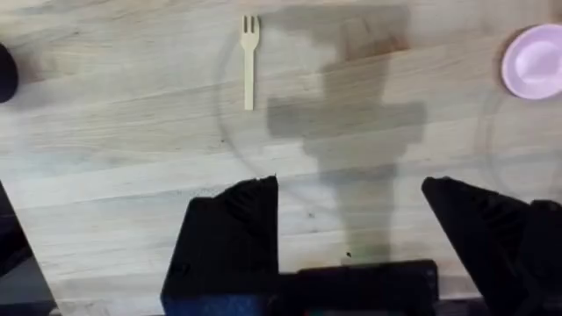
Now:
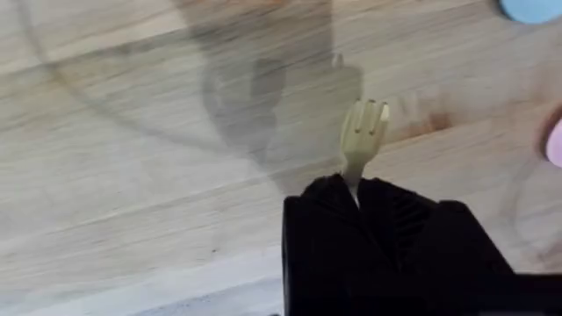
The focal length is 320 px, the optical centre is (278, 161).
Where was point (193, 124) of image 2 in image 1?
[217, 27]
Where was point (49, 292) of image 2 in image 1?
[107, 158]
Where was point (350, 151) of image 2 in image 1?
moved
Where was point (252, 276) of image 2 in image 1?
[249, 175]
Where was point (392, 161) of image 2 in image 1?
[362, 75]
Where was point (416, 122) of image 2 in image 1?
[379, 41]
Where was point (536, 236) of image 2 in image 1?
[522, 186]
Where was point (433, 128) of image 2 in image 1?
[394, 48]
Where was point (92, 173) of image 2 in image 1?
[151, 59]
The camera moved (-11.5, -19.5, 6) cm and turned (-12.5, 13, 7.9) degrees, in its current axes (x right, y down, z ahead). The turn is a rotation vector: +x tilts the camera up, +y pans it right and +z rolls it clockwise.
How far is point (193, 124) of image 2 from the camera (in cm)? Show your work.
Same point in image 1: (217, 27)
Lens distortion: small
Corrected for the turn = (217, 27) rotated by (12.5, -13, -7.9) degrees = (94, -64)
Disparity in y = -64 - 124 = -188 px
Pixels from centre = -64 - 161 = -225 px
Depth = (focal length · move down - pixels from centre · move ahead) / disparity = (320 · (-19.5) - (-225) · 6) / (-188) = (-6240 - (-1350)) / (-188) = -4890 / (-188) = 26.0 cm
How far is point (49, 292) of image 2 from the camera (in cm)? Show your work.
Same point in image 1: (107, 158)
Lens distortion: small
Corrected for the turn = (107, 158) rotated by (12.5, -13, -7.9) degrees = (-10, 114)
Disparity in y = 114 - 292 = -178 px
Pixels from centre = 114 - 161 = -47 px
Depth = (focal length · move down - pixels from centre · move ahead) / disparity = (320 · (-19.5) - (-47) · 6) / (-178) = (-6240 - (-282)) / (-178) = -5958 / (-178) = 33.5 cm
